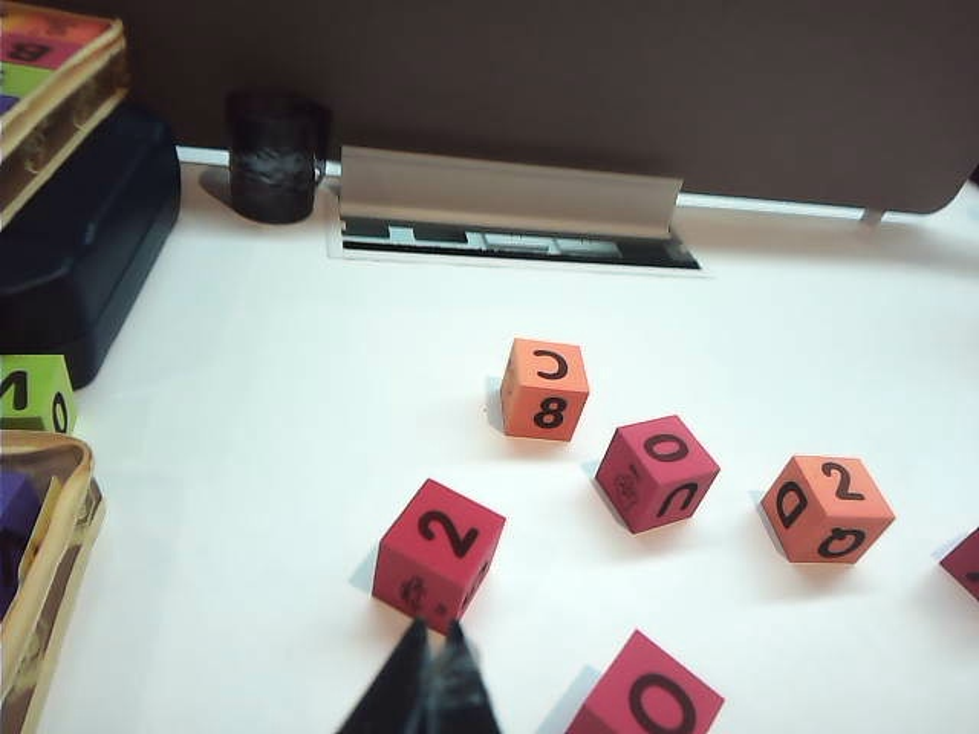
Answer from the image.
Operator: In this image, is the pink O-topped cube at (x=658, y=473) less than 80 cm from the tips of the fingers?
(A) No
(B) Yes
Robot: B
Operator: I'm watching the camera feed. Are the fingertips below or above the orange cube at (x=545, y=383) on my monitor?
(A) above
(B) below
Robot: B
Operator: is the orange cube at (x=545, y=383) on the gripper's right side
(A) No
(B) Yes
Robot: B
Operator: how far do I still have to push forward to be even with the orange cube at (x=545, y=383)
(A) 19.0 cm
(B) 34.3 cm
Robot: B
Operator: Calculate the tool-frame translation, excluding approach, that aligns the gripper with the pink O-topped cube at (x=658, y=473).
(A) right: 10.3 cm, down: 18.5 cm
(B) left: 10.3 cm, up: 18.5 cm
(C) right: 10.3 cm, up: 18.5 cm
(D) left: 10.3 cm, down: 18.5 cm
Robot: A
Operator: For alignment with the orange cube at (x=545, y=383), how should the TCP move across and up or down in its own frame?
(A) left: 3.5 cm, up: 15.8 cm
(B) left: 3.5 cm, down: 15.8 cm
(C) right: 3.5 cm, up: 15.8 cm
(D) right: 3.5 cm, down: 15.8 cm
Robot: D
